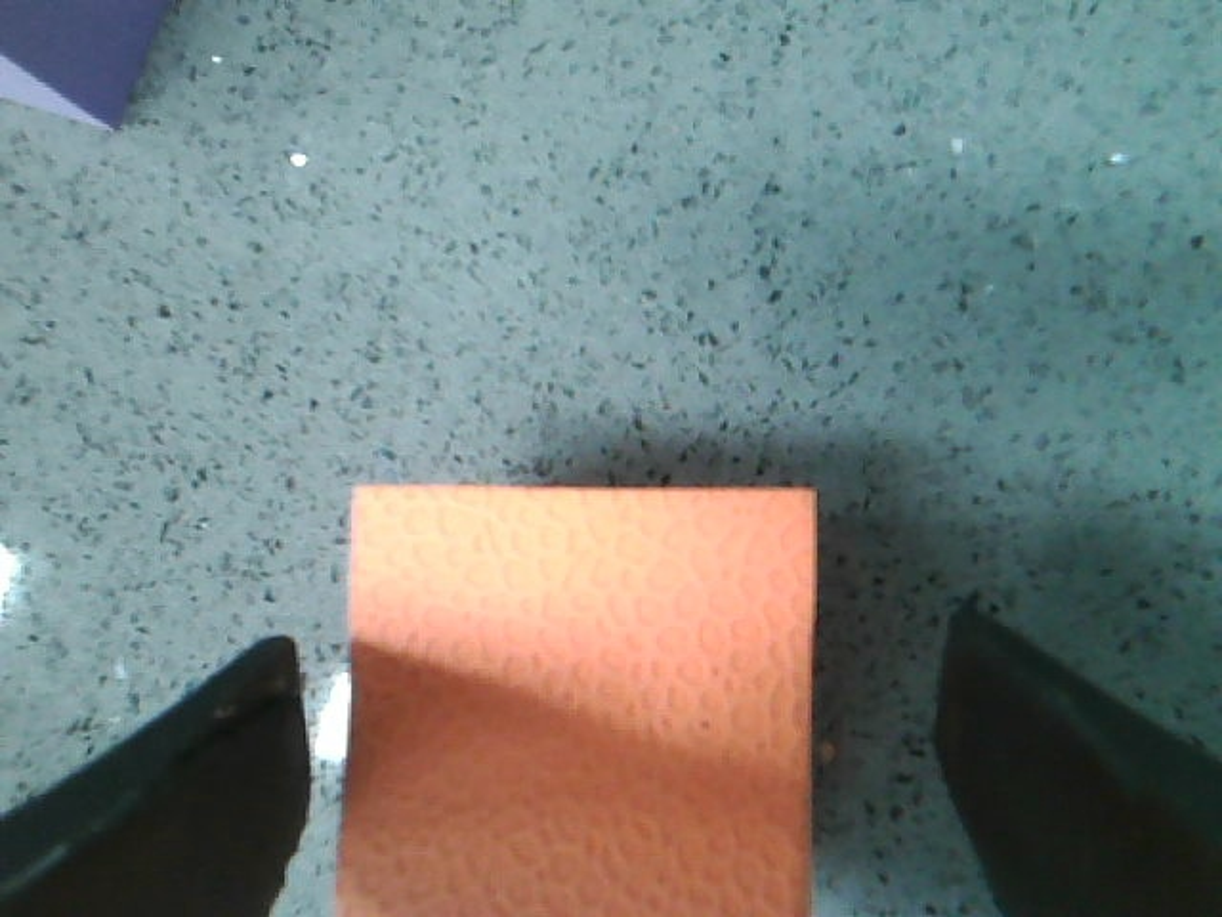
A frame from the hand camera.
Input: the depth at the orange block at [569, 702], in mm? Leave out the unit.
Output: 115
